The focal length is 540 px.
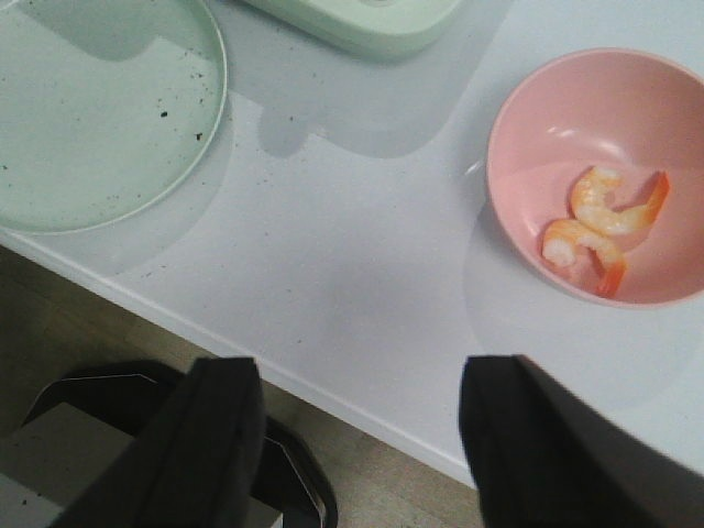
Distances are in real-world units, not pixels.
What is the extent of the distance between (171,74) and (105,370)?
82.9 cm

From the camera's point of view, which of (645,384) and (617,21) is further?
(617,21)

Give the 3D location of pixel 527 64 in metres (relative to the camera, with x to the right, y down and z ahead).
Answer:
(0.109, -0.120, 0.345)

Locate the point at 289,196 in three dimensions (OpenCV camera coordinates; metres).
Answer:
(-0.040, -0.033, 0.320)

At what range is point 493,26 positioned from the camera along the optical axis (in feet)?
1.152

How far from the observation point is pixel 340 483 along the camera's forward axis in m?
0.999

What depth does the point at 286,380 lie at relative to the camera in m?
0.294

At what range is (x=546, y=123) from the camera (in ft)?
0.997

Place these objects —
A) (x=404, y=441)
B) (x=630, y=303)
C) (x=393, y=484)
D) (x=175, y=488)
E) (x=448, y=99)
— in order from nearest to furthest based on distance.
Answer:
(x=175, y=488) → (x=630, y=303) → (x=404, y=441) → (x=448, y=99) → (x=393, y=484)

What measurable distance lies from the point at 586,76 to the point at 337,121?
0.466 feet

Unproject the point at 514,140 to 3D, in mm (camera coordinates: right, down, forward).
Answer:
(86, -61, 293)

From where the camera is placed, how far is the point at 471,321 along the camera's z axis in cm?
30.4

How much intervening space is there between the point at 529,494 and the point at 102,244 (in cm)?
29.0

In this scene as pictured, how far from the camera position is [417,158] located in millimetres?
328

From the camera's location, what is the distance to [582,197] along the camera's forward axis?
30.7cm

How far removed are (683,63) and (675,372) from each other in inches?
7.67

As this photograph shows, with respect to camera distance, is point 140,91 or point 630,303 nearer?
point 630,303

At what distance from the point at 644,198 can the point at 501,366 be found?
9.74 inches

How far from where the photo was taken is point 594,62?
0.282 meters

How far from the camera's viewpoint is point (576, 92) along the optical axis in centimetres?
29.5

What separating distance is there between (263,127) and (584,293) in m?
0.205

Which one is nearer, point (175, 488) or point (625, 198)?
point (175, 488)

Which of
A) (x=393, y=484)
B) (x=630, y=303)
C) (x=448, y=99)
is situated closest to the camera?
(x=630, y=303)
